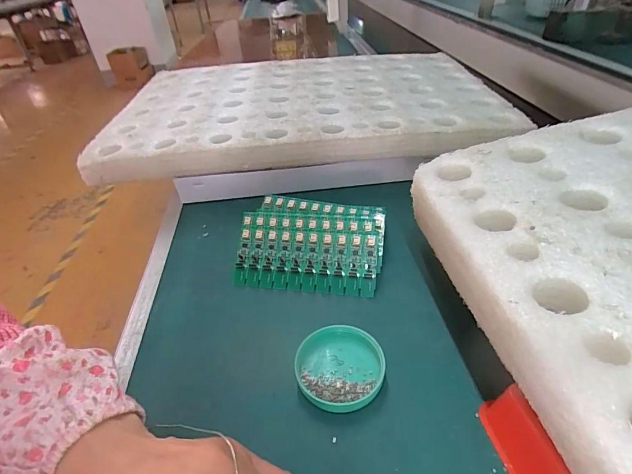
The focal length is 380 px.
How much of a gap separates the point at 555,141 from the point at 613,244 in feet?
0.409

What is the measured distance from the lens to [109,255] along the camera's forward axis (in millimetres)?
1705

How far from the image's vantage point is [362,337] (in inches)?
11.87

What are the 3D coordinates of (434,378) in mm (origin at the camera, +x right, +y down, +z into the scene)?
(88, 104, 278)

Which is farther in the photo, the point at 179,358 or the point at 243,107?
the point at 243,107

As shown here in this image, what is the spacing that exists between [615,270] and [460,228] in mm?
84

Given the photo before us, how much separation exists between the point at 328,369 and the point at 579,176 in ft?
0.755

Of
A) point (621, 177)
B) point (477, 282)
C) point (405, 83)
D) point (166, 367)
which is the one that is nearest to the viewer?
point (477, 282)

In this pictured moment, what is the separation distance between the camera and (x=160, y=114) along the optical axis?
552mm

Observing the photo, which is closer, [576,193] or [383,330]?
[576,193]

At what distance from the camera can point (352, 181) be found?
484 mm

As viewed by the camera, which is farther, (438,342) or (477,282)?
(438,342)

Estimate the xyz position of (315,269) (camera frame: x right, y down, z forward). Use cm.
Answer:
(-0.1, 3.1, 36.0)

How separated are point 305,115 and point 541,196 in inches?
12.54

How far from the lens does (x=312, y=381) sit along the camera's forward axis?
10.95 inches

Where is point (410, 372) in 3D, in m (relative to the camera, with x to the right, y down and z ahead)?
(0.071, 0.102, 0.284)

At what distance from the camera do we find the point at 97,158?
44.6 centimetres

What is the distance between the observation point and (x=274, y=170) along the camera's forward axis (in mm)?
462

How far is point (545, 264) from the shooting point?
21.6cm

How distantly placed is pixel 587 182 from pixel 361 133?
242 millimetres

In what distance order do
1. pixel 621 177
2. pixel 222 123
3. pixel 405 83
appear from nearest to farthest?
1. pixel 621 177
2. pixel 222 123
3. pixel 405 83

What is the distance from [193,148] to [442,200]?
0.305 m

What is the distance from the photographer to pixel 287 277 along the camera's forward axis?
0.365m
